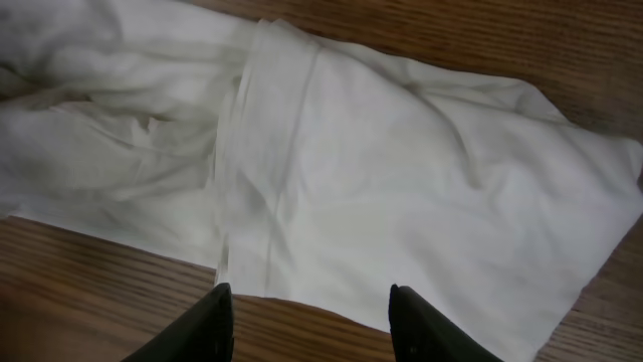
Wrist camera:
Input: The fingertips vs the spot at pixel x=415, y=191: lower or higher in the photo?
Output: In the photo, the fingertips appear lower than the spot at pixel x=415, y=191.
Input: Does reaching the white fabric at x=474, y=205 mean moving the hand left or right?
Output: It's right for the white fabric at x=474, y=205.
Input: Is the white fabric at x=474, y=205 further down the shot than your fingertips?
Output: No.
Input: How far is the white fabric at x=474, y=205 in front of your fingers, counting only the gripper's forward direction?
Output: 7.8 centimeters forward.
